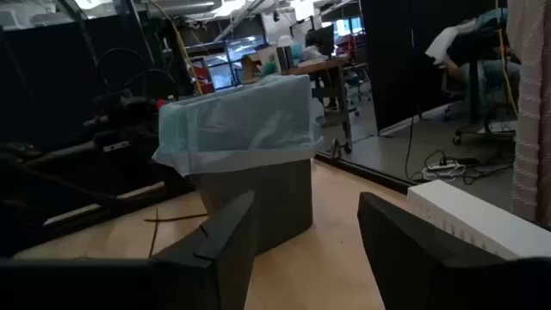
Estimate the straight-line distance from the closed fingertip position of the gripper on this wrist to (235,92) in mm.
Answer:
267

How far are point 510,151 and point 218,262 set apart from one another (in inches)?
108.08

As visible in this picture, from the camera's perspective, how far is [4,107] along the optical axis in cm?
205.4

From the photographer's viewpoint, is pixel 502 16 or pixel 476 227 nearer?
pixel 476 227

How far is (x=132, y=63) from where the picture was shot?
2.27 meters

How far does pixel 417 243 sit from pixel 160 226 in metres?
0.59

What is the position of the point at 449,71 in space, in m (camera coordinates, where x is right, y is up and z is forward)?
(1.511, 0.751, 2.438)

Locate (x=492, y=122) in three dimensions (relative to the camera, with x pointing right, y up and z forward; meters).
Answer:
(1.793, 0.283, 2.320)

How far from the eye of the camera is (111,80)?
7.349 ft

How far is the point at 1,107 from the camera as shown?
6.726 feet

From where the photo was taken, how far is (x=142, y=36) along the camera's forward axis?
2300 millimetres

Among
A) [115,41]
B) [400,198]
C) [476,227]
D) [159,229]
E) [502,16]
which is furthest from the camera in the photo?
[115,41]

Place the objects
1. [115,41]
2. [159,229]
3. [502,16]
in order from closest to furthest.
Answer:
[159,229]
[502,16]
[115,41]

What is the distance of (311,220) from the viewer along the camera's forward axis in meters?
0.45

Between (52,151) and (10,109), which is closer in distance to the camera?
(52,151)

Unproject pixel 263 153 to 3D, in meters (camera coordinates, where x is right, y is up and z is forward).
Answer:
(-0.019, 0.004, 0.354)

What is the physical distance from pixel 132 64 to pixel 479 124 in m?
3.06

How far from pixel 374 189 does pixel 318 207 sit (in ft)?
0.39

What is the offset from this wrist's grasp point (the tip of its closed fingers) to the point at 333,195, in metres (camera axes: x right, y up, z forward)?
(0.099, -0.057, 0.439)

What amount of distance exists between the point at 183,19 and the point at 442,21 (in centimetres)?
403.2

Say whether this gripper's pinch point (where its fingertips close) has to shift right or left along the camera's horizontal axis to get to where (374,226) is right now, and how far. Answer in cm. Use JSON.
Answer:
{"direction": "right", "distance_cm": 2.0}

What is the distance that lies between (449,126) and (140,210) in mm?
3301

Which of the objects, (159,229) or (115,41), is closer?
(159,229)

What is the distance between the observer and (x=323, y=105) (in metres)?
3.19

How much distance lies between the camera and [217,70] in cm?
499.0

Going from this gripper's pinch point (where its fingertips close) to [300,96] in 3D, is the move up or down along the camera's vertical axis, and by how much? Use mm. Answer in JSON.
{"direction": "up", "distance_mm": 97}

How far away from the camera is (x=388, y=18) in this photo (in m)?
2.93
